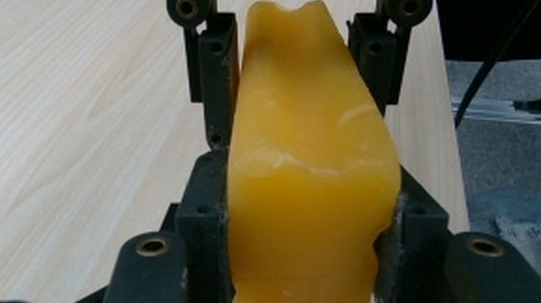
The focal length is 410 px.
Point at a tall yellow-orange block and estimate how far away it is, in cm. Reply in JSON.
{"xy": [313, 169], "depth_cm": 7.1}
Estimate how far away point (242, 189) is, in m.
0.072
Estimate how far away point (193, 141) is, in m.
0.278
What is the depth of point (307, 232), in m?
0.074
